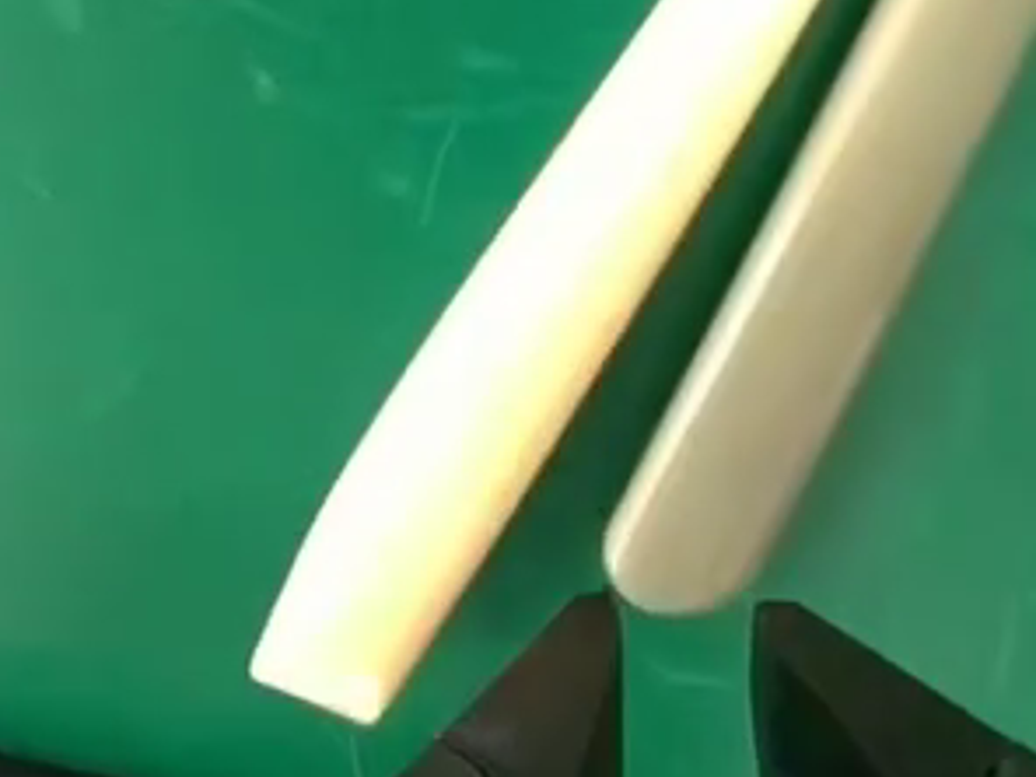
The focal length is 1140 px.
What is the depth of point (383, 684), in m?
0.135
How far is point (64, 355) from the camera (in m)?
0.135
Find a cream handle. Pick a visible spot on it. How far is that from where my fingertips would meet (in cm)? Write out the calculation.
Where the fingertips would meet: pixel (689, 647), depth ≈ 11.0 cm
Cream handle: pixel (460, 435), depth ≈ 12.6 cm
Ahead = object depth - fingertip depth = 12.6 - 11.0 = 1.6 cm
Right of the fingertips ≈ -2.4 cm
Down from the fingertips ≈ -2.1 cm
Total distance = sqrt(ahead^2 + right^2 + down^2) = sqrt(1.6^2 + (-2.4)^2 + (-2.1)^2) = 3.6 cm
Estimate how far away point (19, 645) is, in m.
0.164
